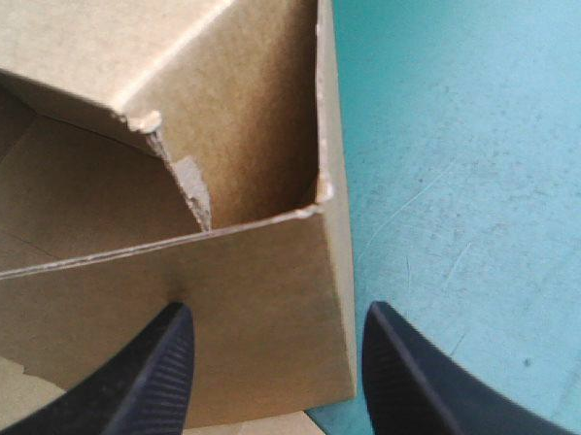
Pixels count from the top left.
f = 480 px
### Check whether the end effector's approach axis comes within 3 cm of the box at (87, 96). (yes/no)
no

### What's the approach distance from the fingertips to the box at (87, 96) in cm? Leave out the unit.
1.3

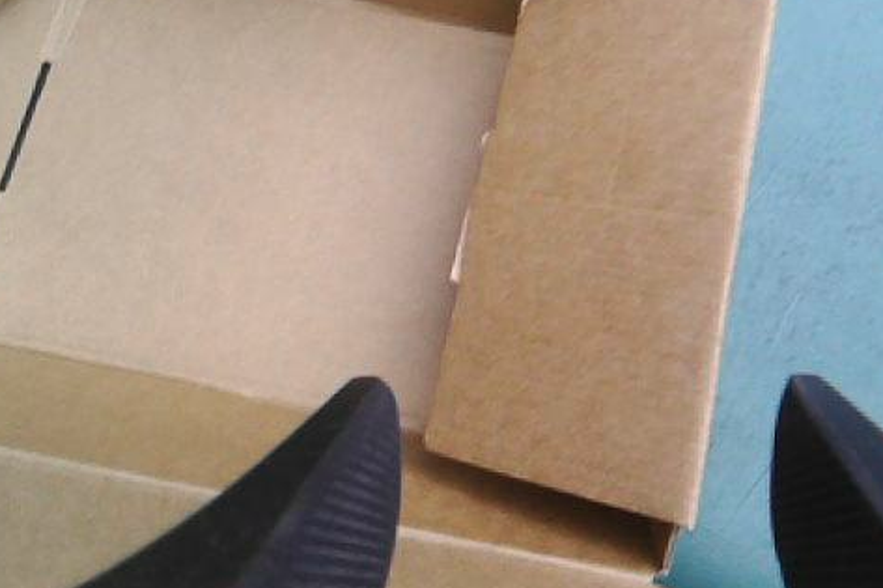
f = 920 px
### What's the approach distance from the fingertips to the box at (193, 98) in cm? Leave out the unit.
27.0

